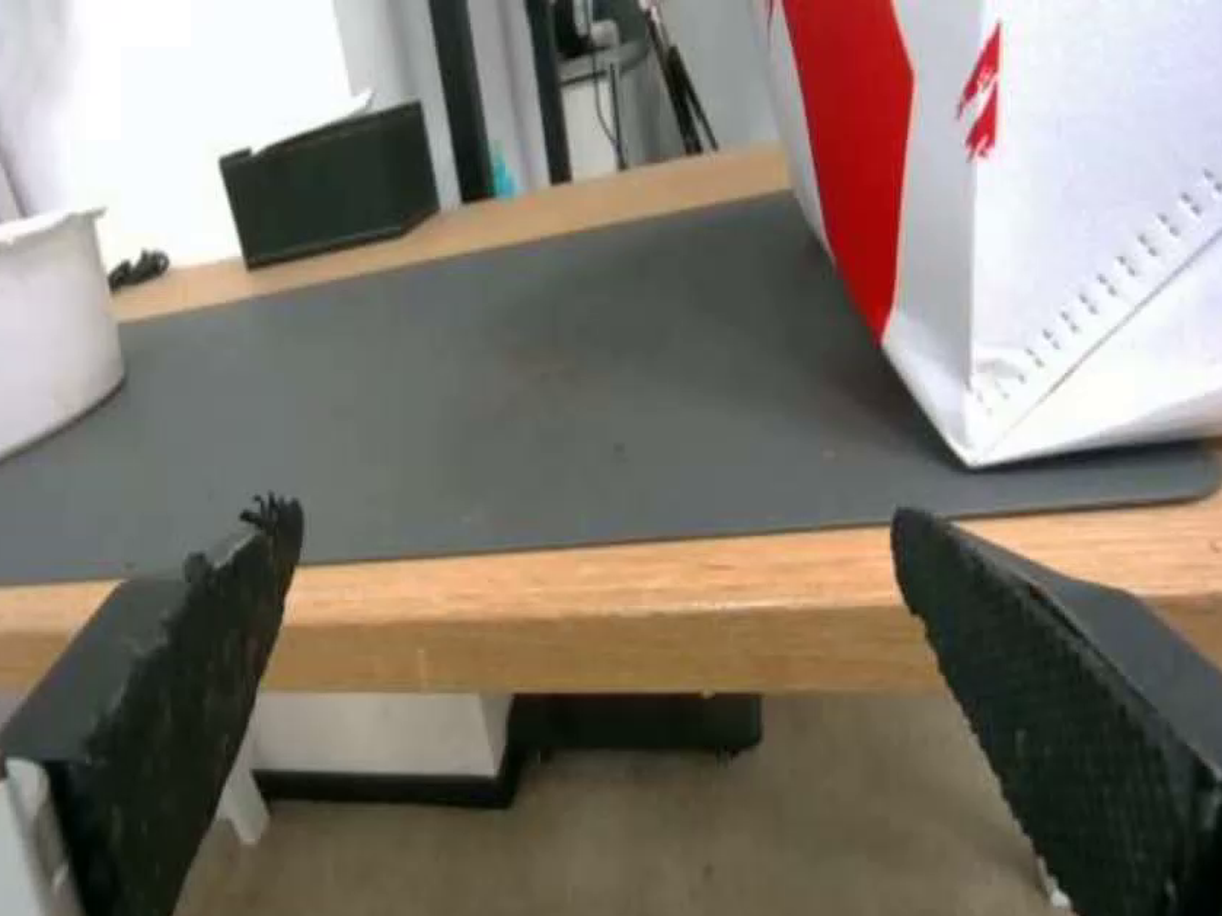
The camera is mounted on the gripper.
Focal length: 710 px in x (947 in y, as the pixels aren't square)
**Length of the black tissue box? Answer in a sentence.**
I'd say 22.5 centimetres.

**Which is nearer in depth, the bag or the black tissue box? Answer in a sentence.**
Pretty sure it's the bag.

